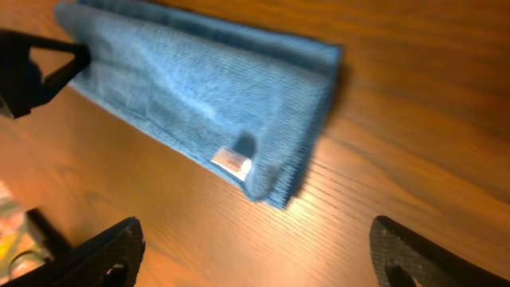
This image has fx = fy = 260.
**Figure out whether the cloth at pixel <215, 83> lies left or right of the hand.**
Left

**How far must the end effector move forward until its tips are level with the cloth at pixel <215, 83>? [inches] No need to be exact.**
About 4 in

